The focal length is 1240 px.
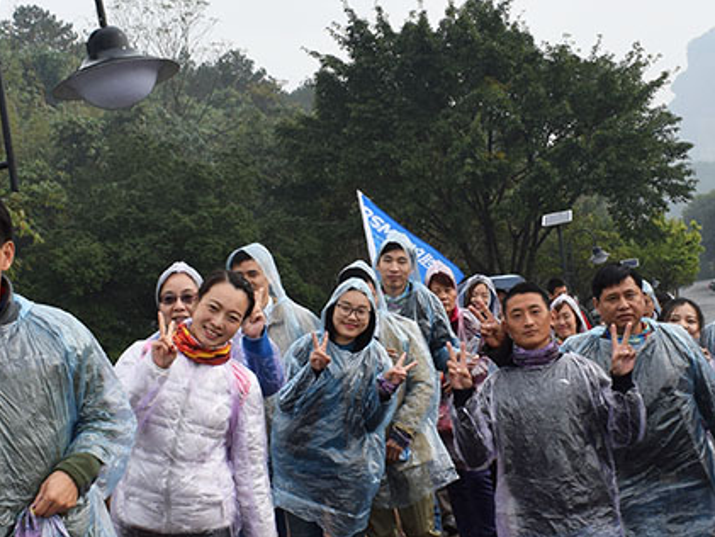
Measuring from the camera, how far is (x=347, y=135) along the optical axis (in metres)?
29.8

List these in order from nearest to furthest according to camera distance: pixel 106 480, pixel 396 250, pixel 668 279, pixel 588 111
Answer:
1. pixel 106 480
2. pixel 396 250
3. pixel 588 111
4. pixel 668 279

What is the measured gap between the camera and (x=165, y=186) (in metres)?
28.9

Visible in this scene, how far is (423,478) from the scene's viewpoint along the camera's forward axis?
574 cm

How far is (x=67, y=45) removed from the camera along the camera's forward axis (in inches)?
2982

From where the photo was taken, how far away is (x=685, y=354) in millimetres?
4727

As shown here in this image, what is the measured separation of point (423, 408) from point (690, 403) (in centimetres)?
134

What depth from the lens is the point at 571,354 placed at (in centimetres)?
448

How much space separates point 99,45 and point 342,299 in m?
2.66

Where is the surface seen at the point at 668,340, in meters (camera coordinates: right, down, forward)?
(1.20, 0.28, 4.72)

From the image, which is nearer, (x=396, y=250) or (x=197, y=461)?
(x=197, y=461)

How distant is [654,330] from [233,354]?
162 cm

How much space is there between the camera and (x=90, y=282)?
86.8 ft

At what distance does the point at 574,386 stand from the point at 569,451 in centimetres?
23

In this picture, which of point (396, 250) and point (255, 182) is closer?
point (396, 250)

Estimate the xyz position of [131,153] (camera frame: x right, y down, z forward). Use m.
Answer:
(-5.40, -2.74, 30.53)

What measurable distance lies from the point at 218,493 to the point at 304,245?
2508 centimetres

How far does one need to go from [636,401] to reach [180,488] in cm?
159

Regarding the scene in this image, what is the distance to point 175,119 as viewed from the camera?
47.0m

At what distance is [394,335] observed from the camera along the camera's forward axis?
5865mm

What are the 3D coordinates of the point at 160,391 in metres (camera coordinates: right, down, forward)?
(-0.62, 0.39, 4.00)

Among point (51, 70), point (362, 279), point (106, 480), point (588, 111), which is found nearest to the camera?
point (106, 480)

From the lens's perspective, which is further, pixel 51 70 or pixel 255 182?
pixel 51 70
